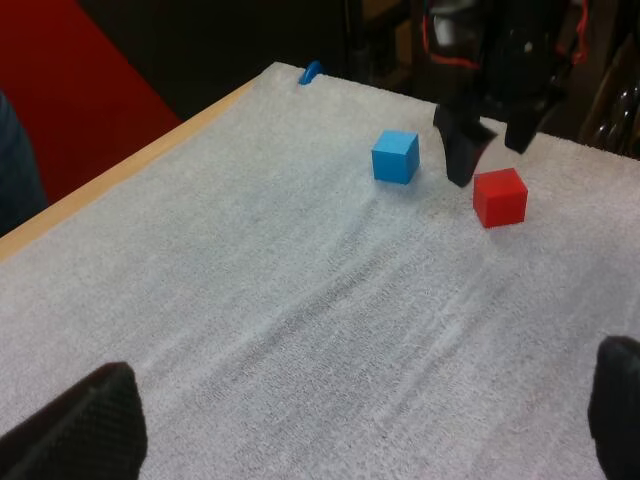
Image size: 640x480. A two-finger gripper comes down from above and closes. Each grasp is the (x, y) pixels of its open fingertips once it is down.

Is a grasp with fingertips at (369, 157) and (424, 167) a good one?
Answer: Yes

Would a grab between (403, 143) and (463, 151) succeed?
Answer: No

